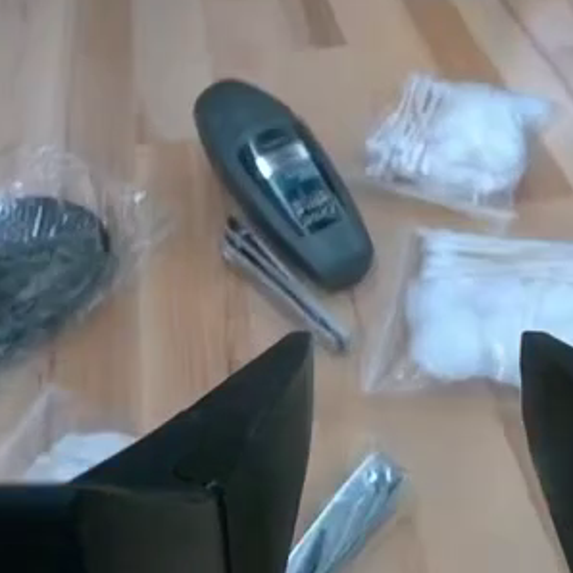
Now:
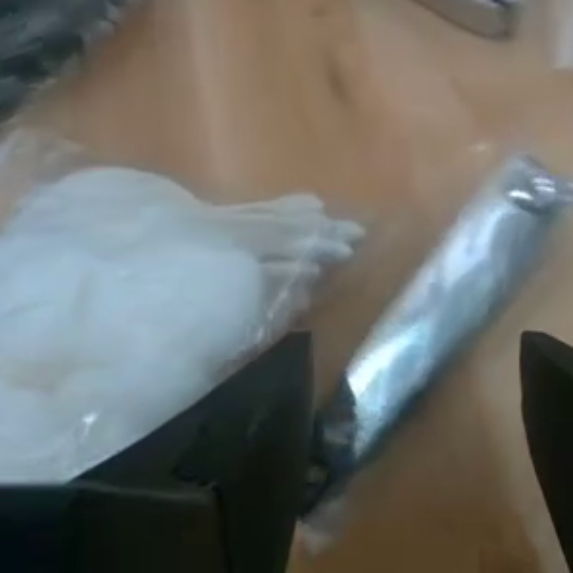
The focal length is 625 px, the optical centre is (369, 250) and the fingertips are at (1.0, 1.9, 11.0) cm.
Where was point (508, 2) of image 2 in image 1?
[341, 338]
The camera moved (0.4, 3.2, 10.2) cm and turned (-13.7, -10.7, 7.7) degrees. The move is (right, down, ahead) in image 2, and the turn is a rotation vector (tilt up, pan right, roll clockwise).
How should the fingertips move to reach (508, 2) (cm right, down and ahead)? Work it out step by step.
Match in image 1: (341, 338)
Lens distortion: small
Without the rotation = (341, 338) rotated by (13.7, 10.7, -7.7) degrees = (460, 183)
Shift in y = 183 - 2 = 181 px
Pixels from centre = 183 - 250 = -67 px
Depth = (focal length * move down - pixels from centre * move ahead) / shift = (625 * 3.2 - (-67) * 10.2) / 181 = (2000 - (-683.4)) / 181 = 2683.4 / 181 = 14.8 cm
Right of the camera = (x - centre x) * depth / focal length = (508 - 369) * 14.8 / 625 = 3.3 cm
Down from the camera = (y - centre y) * depth / focal length = (2 - 250) * 14.8 / 625 = -5.9 cm
Offset = (right, down, depth) - fingertips = (3.3, -5.9, 14.8) - (1.0, 1.9, 11.0) = (2.3, -7.8, 3.8) cm
If I closed now, would that point be between the fingertips? no
